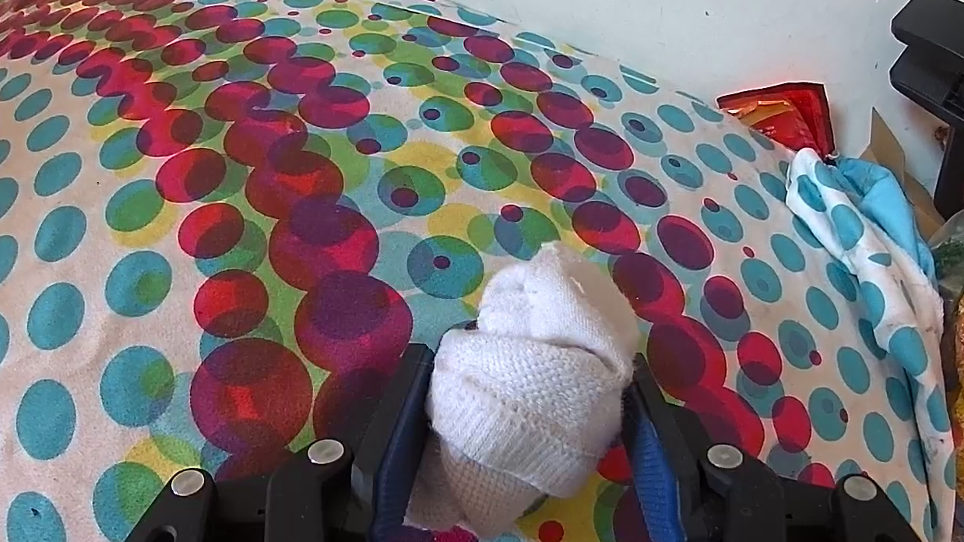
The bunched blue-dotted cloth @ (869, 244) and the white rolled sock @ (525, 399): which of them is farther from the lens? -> The bunched blue-dotted cloth
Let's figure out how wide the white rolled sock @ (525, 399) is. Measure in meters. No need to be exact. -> Approx. 0.04 meters
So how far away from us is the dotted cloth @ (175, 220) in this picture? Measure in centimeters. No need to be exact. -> Approx. 13 centimeters
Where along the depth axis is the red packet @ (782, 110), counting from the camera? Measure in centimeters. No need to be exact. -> Approx. 27 centimeters
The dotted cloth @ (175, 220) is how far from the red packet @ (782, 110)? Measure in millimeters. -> Approx. 322 millimeters
